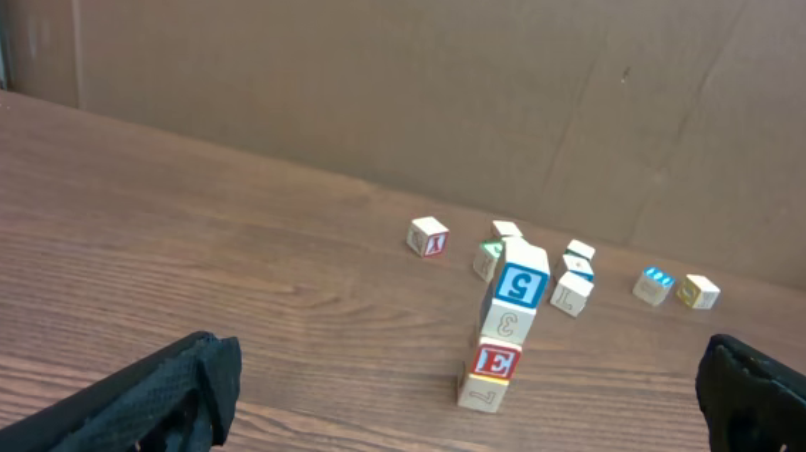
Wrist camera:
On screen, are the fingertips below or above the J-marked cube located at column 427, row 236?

Below.

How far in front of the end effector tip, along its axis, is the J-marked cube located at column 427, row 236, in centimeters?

34.6cm.

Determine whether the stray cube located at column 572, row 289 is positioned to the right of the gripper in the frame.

Yes.

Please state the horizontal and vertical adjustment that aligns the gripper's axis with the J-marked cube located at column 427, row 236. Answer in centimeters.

Left by 2.7cm and down by 17.8cm.

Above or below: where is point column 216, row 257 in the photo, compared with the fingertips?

Above.

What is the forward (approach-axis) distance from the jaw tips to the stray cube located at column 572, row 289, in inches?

12.0in.

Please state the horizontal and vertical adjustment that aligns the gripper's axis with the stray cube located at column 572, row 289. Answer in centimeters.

Right by 12.0cm and down by 21.5cm.

